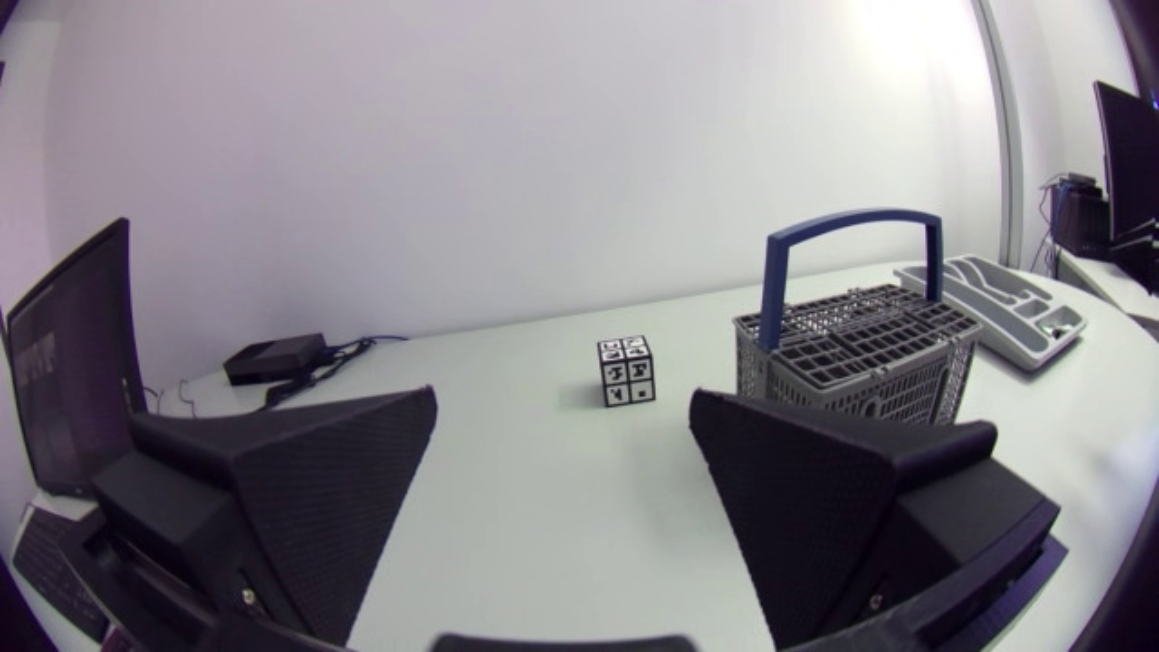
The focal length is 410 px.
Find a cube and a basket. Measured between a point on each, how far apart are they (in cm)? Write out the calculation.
Cube: at (625, 352), depth ≈ 46.8 cm
Basket: at (866, 350), depth ≈ 25.6 cm
Difference in the image plane ≈ 16.7 cm
Depth difference = 46.8 - 25.6 = 21.2 cm
Distance = √(difference in the image plane² + depth difference²) = √(16.7² + 21.2²) = 27.0 cm
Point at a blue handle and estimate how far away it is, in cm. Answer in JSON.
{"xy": [803, 232], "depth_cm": 25.4}
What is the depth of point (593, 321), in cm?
75.4
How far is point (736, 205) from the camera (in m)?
0.756
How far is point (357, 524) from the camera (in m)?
0.063
